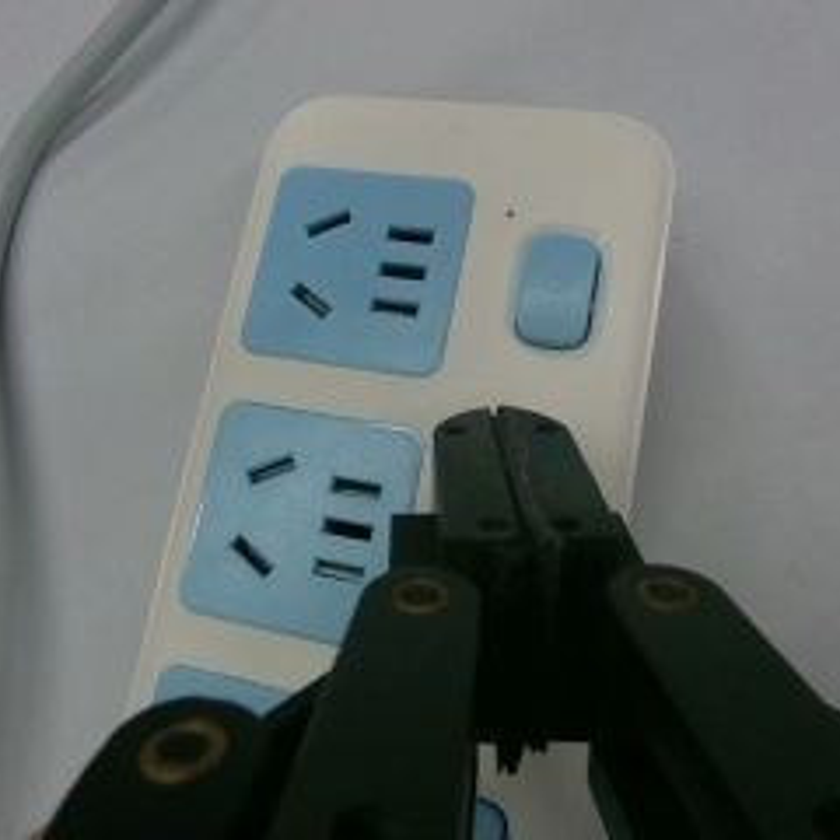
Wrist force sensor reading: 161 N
Query: In the real world, how long is the blue switch seen at (558,292)? A rough figure will do. Tell me briefly.
Result: Roughly 19 mm at its longest.
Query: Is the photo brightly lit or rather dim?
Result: The photo is rather dim.
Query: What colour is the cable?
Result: The cable is grey.
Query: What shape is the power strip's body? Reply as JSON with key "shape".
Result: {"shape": "rounded rectangle"}
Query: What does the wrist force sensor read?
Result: The wrist force sensor reads 161 N.
